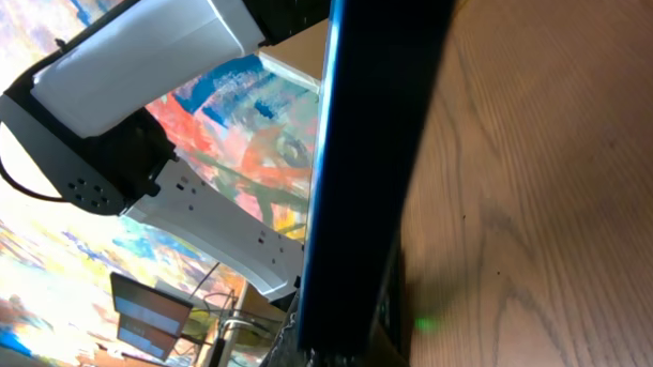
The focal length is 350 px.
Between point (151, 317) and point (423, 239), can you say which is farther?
point (151, 317)

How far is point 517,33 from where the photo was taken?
482 mm

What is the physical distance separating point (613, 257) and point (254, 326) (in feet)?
4.846

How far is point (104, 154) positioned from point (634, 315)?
40.3cm

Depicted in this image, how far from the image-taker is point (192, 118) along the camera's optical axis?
3.323ft

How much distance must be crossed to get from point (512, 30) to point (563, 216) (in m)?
0.318

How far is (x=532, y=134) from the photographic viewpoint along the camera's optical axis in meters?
0.383

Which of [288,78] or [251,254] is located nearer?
[251,254]

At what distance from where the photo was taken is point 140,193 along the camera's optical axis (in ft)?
0.998

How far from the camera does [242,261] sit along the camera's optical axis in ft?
1.243

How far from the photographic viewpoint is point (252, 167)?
1136mm

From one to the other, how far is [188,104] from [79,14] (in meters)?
0.324

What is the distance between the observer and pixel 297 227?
1.314 metres

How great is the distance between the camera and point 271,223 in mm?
1311

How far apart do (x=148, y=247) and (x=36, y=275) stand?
0.833 metres

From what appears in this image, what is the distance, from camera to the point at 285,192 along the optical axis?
120.0 cm

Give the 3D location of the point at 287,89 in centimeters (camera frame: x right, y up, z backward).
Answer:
(-10.6, 25.5, -93.9)

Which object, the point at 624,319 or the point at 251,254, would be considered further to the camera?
the point at 251,254

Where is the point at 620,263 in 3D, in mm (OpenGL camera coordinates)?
(211, -58, -253)

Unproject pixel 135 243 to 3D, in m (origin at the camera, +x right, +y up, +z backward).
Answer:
(-0.911, -0.286, -1.624)

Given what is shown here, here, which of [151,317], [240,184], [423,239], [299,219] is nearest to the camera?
[423,239]

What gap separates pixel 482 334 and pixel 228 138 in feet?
2.953

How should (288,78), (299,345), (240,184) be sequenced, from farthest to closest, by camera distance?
(240,184)
(288,78)
(299,345)
